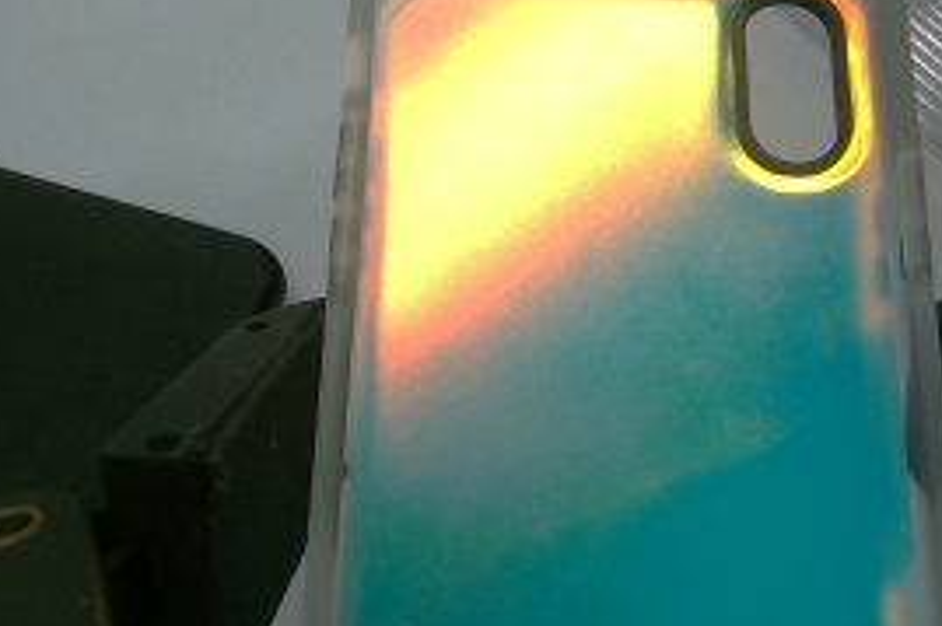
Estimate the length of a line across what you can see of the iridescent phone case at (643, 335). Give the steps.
Real size ≈ 6.6 cm
Edges: (327, 335), (936, 335)
Size in pixels = 936 - 327 = 609 px
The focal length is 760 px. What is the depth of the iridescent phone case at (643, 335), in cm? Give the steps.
Distance from the camera = focal length × real size / size in pixels = 760 × 6.6 / 609 = 8.2 cm
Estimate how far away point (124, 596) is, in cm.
6.4
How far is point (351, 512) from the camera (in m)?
0.079
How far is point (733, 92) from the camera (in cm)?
8.9
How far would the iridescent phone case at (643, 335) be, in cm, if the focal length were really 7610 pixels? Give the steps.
Distance from the camera = focal length × real size / size in pixels = 7610 × 6.6 / 609 = 82.5 cm
